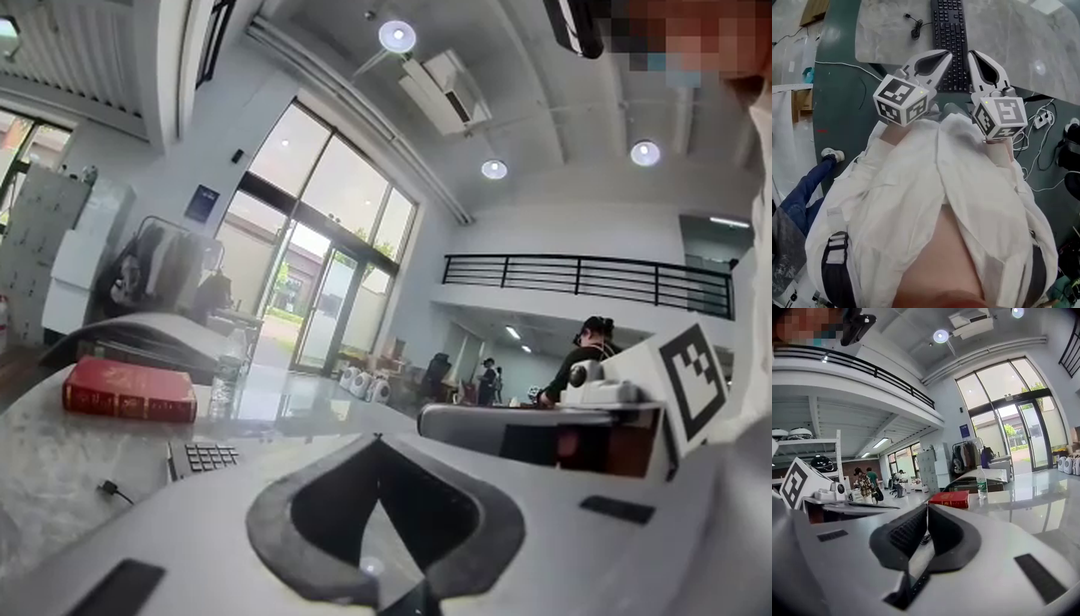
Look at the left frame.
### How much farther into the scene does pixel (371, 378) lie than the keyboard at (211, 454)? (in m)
~3.38 m

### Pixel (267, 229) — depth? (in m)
~3.30 m

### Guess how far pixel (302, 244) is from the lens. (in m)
~3.73 m

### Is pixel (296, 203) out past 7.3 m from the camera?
no

